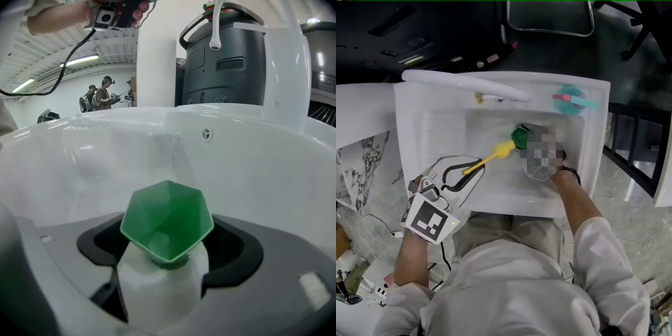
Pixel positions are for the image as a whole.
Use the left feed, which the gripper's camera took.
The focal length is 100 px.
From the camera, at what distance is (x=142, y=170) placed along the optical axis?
238mm

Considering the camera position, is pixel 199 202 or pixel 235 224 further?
pixel 199 202

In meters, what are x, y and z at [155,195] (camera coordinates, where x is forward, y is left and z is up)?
(0.111, 0.015, -0.032)

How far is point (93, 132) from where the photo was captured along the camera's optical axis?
0.198 meters

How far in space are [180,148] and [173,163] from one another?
0.046 metres

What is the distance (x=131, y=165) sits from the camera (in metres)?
0.231

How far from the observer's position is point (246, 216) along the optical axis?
0.095m

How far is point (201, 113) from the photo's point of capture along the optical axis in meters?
0.170

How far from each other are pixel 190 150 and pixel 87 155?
0.235m

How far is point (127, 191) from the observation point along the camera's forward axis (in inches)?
7.70

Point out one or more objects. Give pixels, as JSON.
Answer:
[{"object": "green cup", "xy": [167, 221]}]

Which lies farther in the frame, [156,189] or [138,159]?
[138,159]

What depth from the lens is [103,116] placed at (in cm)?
33.2

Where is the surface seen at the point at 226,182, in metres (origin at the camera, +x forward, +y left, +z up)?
(0.127, -0.082, -0.021)

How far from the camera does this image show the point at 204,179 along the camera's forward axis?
16.7 cm

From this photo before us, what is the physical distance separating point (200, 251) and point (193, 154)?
169 mm

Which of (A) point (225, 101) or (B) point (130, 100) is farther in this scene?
(B) point (130, 100)

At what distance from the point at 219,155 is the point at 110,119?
405mm
